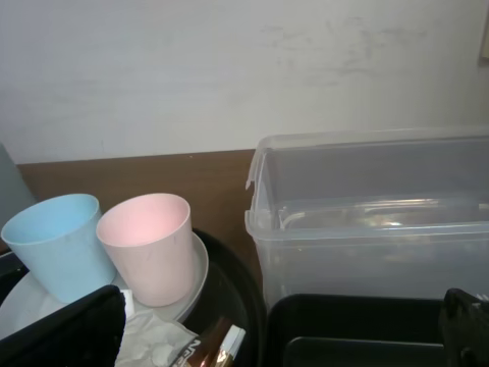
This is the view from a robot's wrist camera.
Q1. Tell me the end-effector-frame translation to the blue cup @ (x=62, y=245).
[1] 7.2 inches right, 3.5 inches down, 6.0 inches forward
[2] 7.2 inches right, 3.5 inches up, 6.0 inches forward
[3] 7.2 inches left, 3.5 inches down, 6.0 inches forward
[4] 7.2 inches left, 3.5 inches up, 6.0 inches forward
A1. 3

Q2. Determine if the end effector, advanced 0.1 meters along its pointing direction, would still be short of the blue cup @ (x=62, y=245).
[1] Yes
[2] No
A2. 1

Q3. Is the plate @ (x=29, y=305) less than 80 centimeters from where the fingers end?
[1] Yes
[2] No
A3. 1

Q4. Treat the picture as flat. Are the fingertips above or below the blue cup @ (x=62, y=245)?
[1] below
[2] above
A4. 1

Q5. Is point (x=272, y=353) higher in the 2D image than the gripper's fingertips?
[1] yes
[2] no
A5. 2

